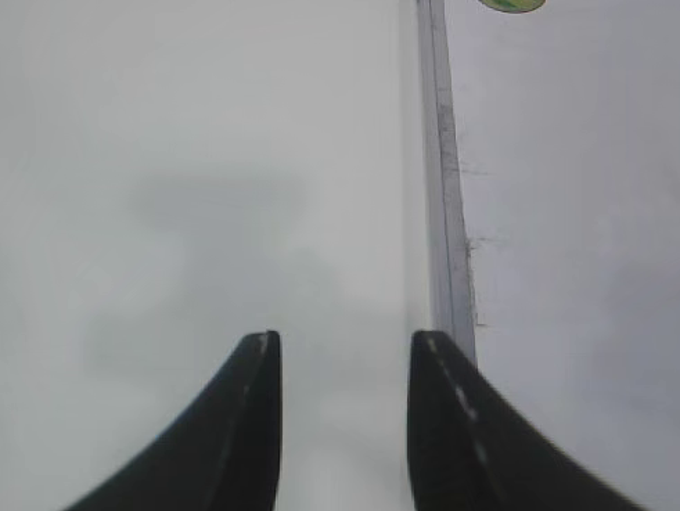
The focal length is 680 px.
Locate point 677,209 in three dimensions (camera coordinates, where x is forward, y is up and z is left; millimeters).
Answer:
(393, 26, -193)

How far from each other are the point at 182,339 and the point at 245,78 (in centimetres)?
19.7

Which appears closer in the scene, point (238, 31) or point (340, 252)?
point (340, 252)

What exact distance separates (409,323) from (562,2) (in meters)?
0.298

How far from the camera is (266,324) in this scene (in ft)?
1.154

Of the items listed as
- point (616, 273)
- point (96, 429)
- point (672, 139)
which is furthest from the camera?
point (672, 139)

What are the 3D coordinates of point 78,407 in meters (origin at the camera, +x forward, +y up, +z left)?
(0.324, -0.070, 0.122)

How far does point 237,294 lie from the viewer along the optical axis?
36.1cm

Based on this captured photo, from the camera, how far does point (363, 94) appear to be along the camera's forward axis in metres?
0.450

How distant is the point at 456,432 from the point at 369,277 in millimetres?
283

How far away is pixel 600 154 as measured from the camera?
16.37 inches

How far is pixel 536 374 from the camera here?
33.5cm

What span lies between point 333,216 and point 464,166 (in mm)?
86

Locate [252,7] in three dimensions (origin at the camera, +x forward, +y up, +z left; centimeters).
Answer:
(49.9, 18.6, 6.6)

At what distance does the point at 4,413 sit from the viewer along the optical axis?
12.63 inches

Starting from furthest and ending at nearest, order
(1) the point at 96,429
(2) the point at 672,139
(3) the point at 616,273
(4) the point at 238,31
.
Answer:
(4) the point at 238,31 > (2) the point at 672,139 > (3) the point at 616,273 > (1) the point at 96,429

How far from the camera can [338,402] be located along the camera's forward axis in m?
0.331

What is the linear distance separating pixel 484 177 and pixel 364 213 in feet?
0.245

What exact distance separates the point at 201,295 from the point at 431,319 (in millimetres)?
121

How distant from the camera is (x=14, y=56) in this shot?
1.509 ft

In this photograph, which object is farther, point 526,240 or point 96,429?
point 526,240

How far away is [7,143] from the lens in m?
0.415
